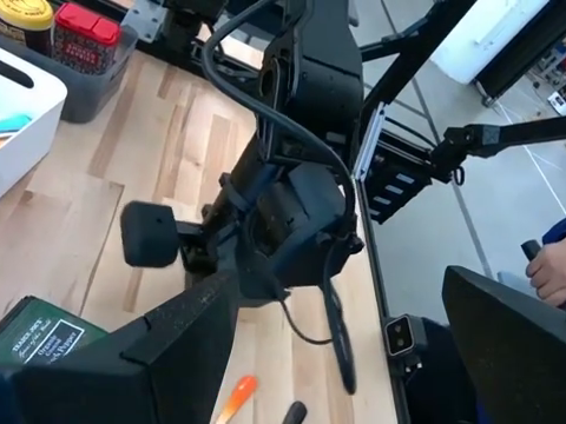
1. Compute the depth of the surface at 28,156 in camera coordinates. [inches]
approximately 15.7 inches
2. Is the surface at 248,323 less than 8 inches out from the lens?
no
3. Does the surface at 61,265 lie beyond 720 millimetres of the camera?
no
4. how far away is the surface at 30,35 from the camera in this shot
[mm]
approximately 413 millimetres
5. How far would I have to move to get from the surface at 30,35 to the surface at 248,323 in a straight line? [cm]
approximately 38.1 centimetres
